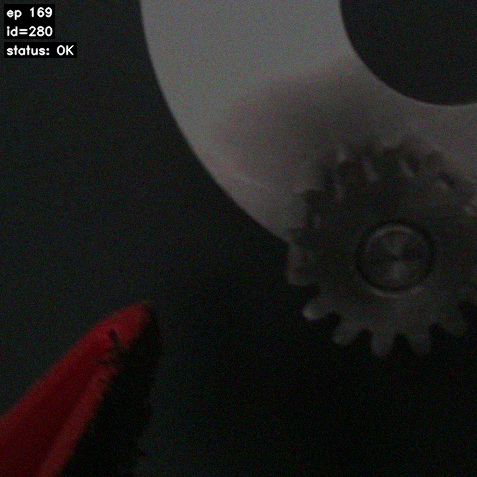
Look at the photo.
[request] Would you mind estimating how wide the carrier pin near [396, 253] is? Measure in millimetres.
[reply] 14 millimeters
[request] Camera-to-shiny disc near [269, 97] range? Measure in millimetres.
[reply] 126 millimeters
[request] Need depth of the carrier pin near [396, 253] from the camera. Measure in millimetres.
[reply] 103 millimeters
